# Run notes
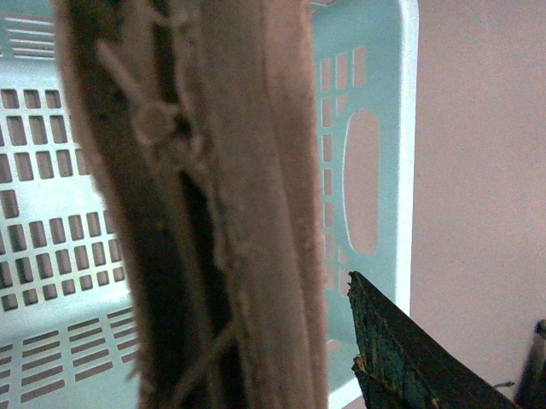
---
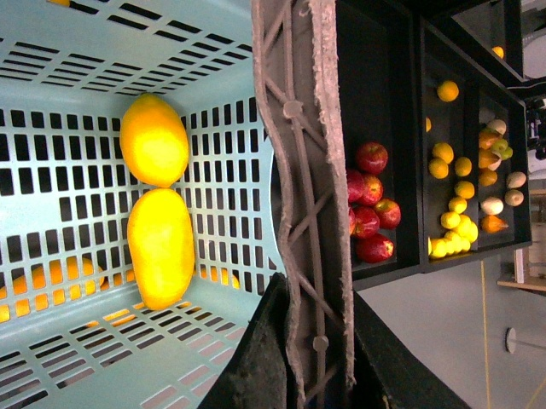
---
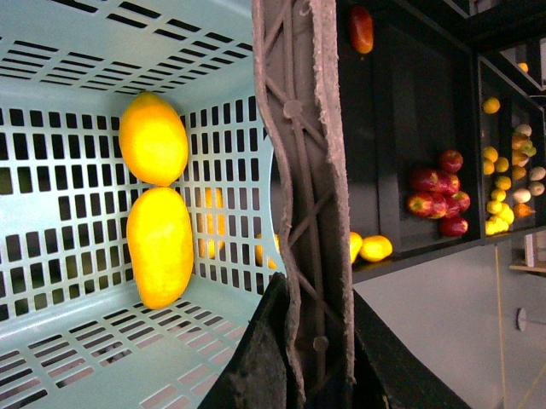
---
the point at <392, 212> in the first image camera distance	9.3 in
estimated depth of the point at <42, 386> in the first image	9.1 in
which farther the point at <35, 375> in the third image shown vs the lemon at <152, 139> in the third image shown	the lemon at <152, 139> in the third image shown
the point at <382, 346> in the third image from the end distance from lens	3.0 in
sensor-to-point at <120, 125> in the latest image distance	11.7 in
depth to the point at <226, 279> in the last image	12.5 in
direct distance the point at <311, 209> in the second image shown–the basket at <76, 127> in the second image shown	12.0 in
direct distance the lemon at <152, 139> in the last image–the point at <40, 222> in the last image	4.5 in
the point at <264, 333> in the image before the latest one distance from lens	2.7 in
